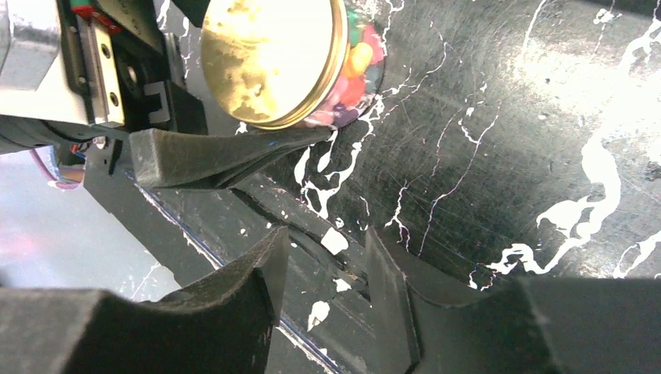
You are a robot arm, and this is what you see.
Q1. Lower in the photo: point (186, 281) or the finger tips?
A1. point (186, 281)

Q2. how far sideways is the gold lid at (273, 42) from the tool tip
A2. left by 2.4 centimetres

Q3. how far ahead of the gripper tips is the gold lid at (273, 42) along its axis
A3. 7.4 centimetres

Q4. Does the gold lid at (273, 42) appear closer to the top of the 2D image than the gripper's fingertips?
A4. yes

